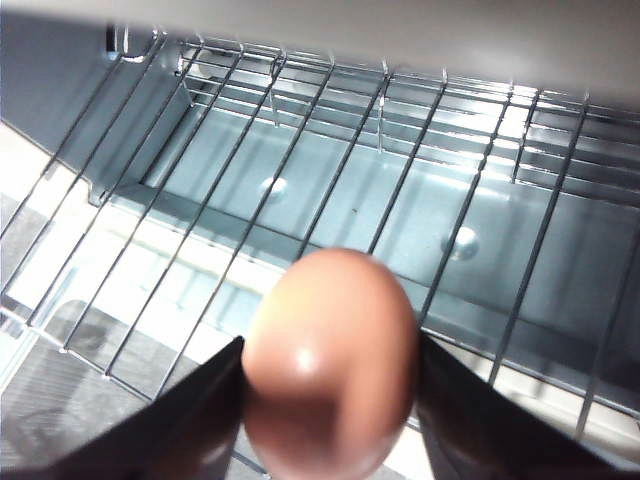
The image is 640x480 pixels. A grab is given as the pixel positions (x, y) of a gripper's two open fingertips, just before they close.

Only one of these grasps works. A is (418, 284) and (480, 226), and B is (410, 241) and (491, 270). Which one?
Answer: B

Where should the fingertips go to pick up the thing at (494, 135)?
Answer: [[432, 214], [489, 232]]

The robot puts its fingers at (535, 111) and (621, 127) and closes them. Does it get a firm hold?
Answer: No

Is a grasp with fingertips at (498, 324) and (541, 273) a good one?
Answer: No

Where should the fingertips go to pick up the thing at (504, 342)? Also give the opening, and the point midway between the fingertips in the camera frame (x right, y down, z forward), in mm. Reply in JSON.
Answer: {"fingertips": [[509, 226], [575, 244]], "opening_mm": 25, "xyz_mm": [88, -1, 187]}

